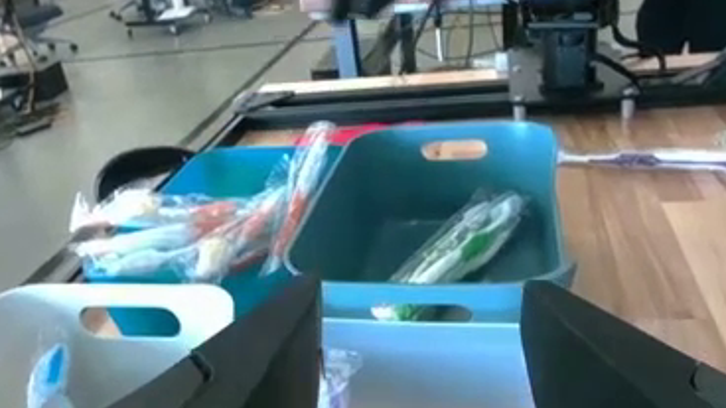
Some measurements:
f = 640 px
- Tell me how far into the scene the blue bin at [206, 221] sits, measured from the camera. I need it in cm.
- 41.6cm
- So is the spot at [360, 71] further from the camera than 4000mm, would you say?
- No
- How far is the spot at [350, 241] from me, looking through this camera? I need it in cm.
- 42.8cm
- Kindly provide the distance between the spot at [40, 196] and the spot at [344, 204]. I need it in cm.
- 290.4cm
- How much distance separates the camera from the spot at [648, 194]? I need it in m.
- 0.495m
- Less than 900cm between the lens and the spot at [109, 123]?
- Yes
